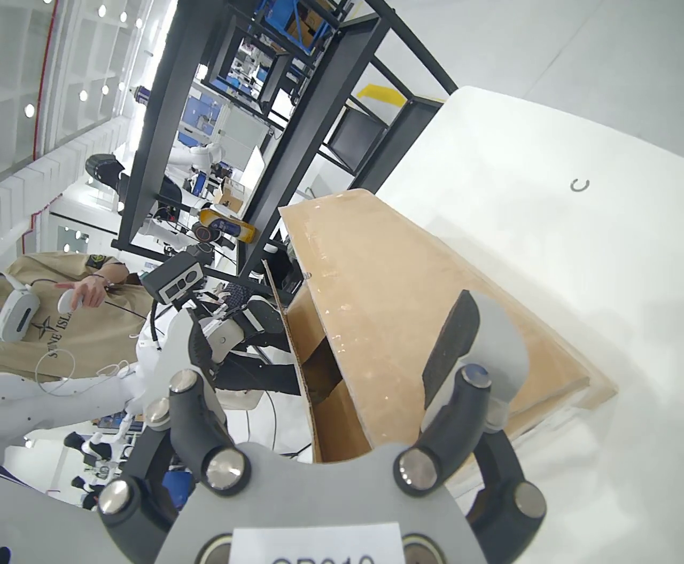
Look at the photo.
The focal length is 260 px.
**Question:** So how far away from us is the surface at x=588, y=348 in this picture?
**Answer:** Roughly 9.2 inches.

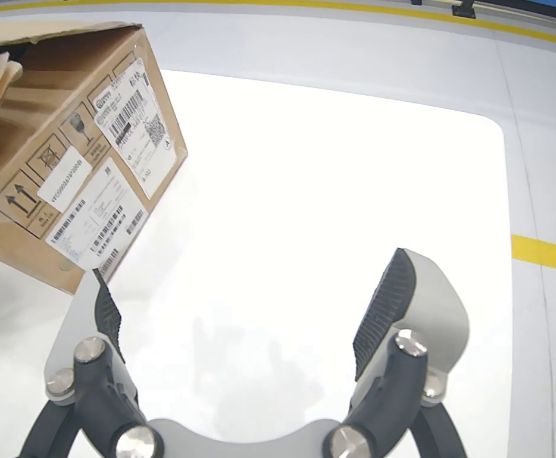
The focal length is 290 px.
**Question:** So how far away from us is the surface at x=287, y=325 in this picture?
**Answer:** Roughly 11.1 inches.

